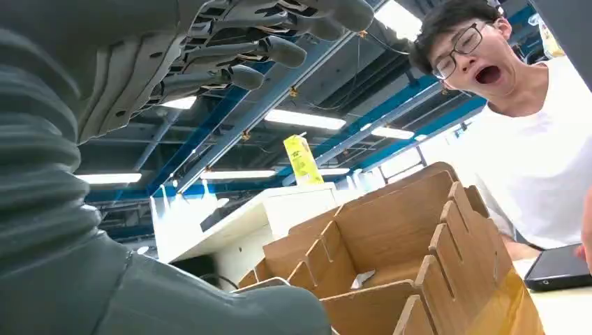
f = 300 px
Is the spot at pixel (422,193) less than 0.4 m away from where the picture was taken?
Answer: yep
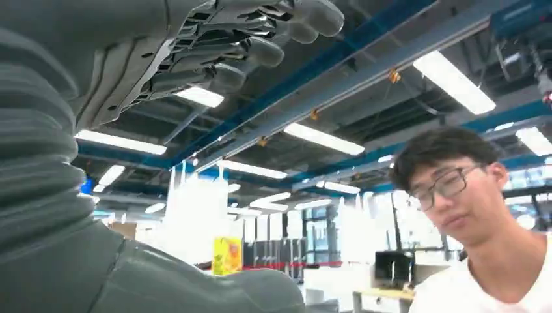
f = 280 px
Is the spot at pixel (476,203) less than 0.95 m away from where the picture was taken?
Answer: yep
